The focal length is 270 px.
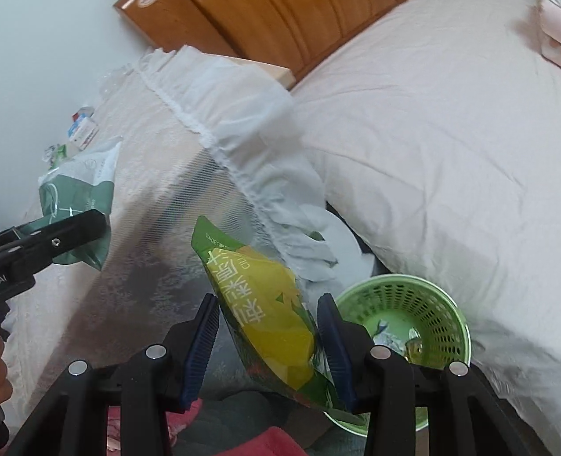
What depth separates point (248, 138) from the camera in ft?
0.784

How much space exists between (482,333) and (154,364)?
515 mm

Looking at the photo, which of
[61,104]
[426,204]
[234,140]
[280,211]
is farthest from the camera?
[61,104]

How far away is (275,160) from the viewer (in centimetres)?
28.1

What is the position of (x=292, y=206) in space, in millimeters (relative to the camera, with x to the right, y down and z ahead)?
(14, -24, 315)

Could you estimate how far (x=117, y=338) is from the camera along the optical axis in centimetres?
30.9

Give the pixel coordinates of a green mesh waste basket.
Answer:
(426,309)

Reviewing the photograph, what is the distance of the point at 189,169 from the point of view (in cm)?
24.6

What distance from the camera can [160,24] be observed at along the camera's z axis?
45.5cm

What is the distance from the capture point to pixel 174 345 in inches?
3.14

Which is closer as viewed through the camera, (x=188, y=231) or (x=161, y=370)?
(x=161, y=370)

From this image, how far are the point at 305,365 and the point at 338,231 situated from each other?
51.4cm

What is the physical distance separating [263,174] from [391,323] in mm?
517

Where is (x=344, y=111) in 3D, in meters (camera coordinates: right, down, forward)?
(0.157, -0.283, 0.605)

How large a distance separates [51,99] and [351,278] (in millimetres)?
880

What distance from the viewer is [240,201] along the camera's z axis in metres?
0.290

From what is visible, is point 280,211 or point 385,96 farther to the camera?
point 385,96

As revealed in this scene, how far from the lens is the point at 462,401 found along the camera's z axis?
0.049 m
